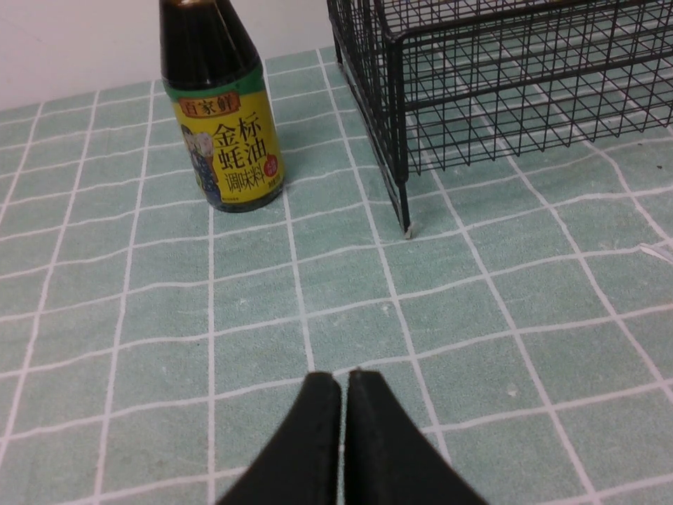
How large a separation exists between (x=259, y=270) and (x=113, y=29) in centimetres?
30.0

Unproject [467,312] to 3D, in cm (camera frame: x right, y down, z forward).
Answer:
(6.4, 2.9, 31.0)

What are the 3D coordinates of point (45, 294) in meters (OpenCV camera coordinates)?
(-0.164, 0.024, 0.358)

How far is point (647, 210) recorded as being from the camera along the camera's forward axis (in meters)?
0.353

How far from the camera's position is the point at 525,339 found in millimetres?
294

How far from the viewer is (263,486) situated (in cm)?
7.7

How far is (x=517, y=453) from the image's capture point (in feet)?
0.823

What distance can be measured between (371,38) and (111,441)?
23.6 cm

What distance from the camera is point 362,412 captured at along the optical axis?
0.097 meters

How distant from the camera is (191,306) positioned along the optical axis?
33.6 cm

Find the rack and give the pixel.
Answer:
[509,84]

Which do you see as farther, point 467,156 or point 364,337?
point 467,156

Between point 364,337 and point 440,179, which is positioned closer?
point 364,337

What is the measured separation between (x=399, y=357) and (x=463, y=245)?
0.086 meters

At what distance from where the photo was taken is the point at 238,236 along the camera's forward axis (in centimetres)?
37.7

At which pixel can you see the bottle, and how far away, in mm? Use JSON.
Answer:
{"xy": [222, 119], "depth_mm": 351}

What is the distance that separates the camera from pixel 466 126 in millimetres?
441

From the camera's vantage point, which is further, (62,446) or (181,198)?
(181,198)

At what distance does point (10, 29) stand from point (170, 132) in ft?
0.550
